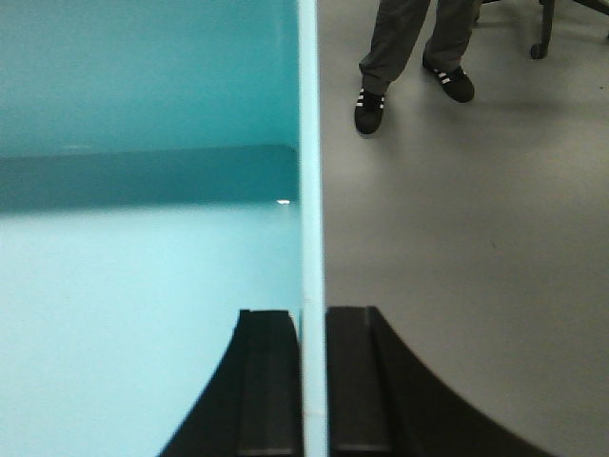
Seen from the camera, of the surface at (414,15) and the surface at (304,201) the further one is the surface at (414,15).
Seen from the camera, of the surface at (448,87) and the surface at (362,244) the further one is the surface at (448,87).
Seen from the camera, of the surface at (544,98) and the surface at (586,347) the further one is the surface at (544,98).
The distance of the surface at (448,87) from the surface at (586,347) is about 0.95 m.
